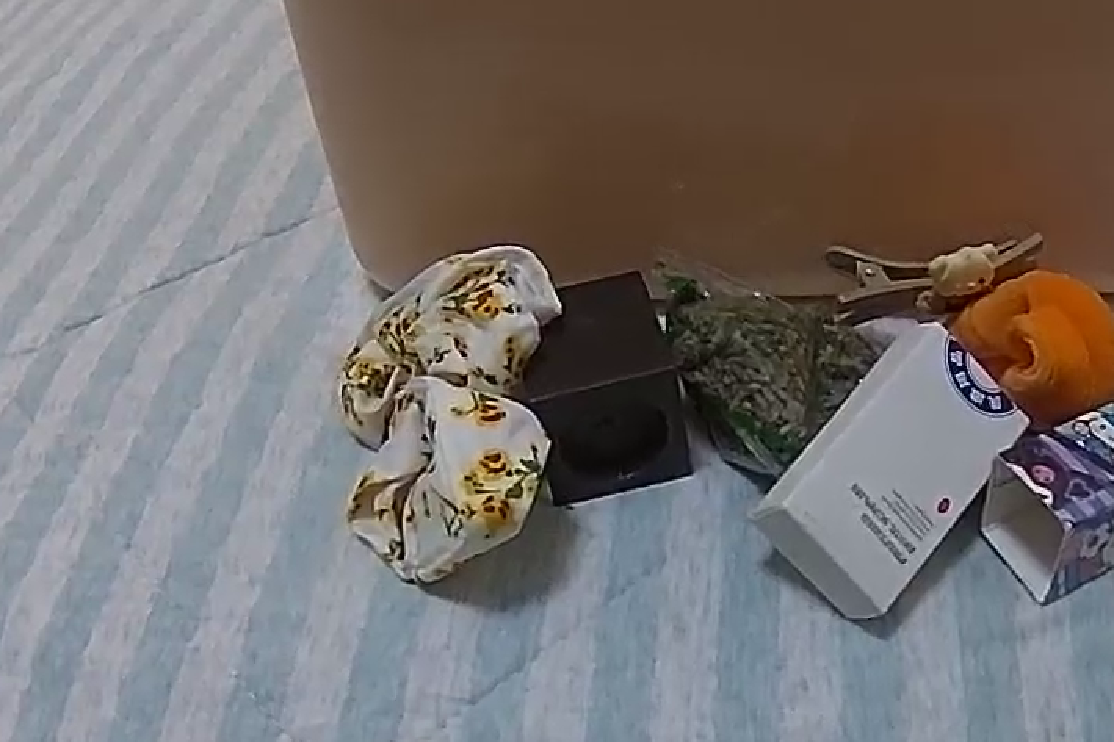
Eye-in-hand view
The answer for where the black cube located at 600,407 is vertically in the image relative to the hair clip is down.
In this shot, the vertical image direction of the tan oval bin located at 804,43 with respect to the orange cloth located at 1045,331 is up.
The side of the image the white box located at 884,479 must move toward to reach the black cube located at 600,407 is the left.
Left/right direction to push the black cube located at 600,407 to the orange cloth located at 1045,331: right.
